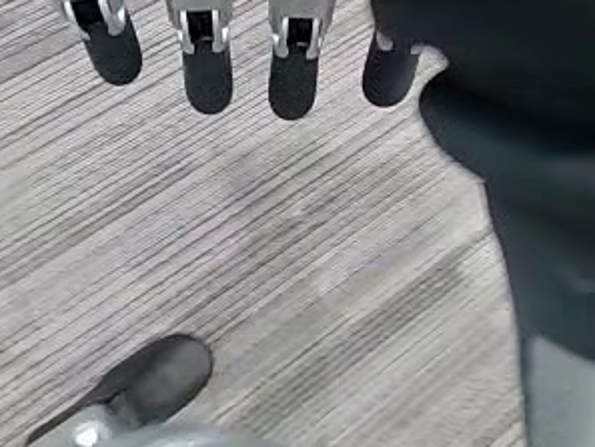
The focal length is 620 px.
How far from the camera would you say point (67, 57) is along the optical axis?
61.3 centimetres

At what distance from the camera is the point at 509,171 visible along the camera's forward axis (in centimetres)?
7.2

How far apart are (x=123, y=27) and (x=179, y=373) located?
0.502m

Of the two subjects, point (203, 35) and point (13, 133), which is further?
point (13, 133)

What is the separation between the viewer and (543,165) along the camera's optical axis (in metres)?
0.068

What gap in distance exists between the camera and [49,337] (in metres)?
0.604

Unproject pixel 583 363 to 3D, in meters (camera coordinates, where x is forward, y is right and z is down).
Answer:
(0.096, 0.042, 0.020)

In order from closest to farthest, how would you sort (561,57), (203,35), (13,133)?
(561,57), (203,35), (13,133)

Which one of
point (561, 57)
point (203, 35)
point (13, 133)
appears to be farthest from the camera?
point (13, 133)

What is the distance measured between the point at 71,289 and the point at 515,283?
570mm

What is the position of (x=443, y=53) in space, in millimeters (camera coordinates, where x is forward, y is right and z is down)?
(72, 17, -20)

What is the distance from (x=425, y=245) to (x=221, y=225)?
0.214 metres

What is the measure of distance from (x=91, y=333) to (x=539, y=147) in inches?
23.68

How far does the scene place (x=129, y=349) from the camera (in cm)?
61.9

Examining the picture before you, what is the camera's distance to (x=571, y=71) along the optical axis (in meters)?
0.063

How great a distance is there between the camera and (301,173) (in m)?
0.649

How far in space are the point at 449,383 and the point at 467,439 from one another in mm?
58

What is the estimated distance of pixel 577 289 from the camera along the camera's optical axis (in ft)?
0.280

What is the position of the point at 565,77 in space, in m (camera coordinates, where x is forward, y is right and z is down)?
(0.064, 0.027, -0.015)

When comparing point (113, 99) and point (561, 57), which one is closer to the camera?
point (561, 57)

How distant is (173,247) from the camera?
0.629 metres

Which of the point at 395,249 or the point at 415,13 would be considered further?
the point at 395,249

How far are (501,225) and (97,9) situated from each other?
103 millimetres
